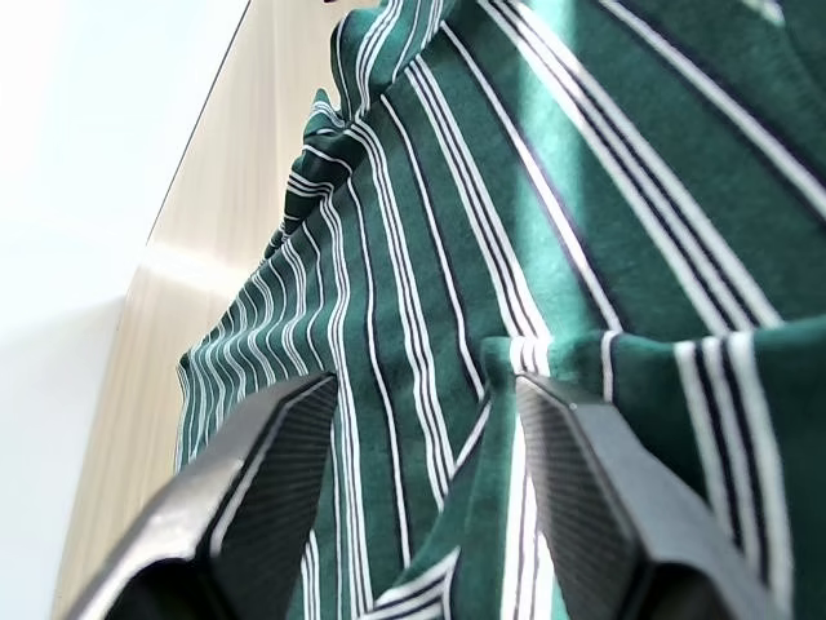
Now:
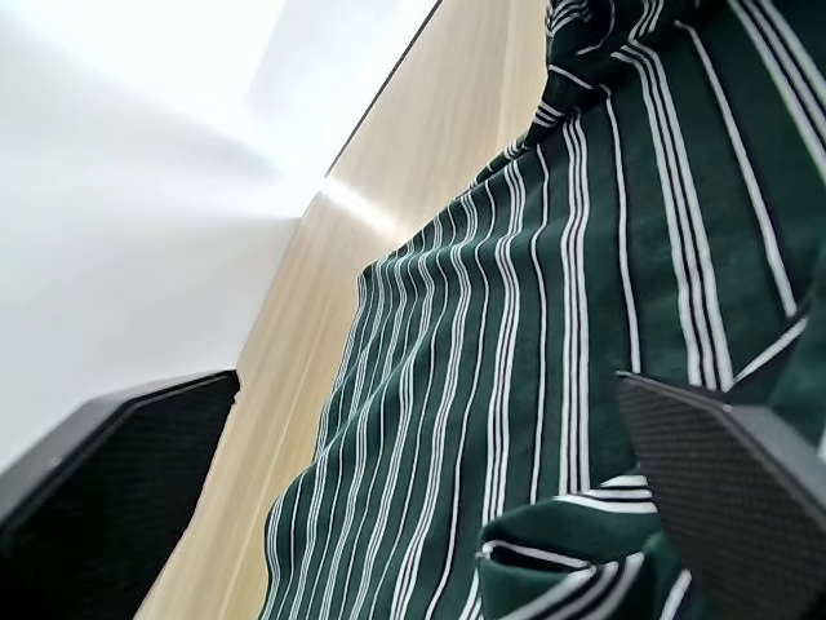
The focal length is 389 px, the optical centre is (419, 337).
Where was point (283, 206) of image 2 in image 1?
[101, 283]
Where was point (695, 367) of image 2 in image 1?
[430, 457]
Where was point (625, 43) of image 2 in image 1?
[352, 122]
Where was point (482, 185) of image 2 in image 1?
[268, 262]
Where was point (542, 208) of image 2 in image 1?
[319, 289]
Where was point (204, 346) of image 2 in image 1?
[33, 472]
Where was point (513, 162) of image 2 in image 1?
[288, 238]
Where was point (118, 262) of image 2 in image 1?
out of view
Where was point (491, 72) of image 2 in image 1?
[269, 138]
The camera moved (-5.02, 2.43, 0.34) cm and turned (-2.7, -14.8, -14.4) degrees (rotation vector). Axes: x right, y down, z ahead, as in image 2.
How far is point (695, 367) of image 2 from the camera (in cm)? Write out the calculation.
Same point in image 1: (430, 457)
Lens distortion: small
With the camera's turn undone = (430, 457) rotated by (2.7, 14.8, 14.4) degrees = (502, 452)
Shift in x = 502 - 695 = -193 px
Pixels from centre = 502 - 419 = 83 px
Depth = (focal length * move right - pixels from centre * move ahead) / shift = (389 * (-5.02) - 83 * 0.34) / (-193) = (-1952.78 - 28.22) / (-193) = -1981 / (-193) = 10.3 cm
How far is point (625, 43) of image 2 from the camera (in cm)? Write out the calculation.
Same point in image 1: (352, 122)
Lens distortion: small
With the camera's turn undone = (352, 122) rotated by (2.7, 14.8, 14.4) degrees = (512, 98)
Shift in x = 512 - 625 = -113 px
Pixels from centre = 512 - 419 = 93 px
Depth = (focal length * move right - pixels from centre * move ahead) / shift = (389 * (-5.02) - 93 * 0.34) / (-113) = (-1952.78 - 31.62) / (-113) = -1984.4 / (-113) = 17.6 cm
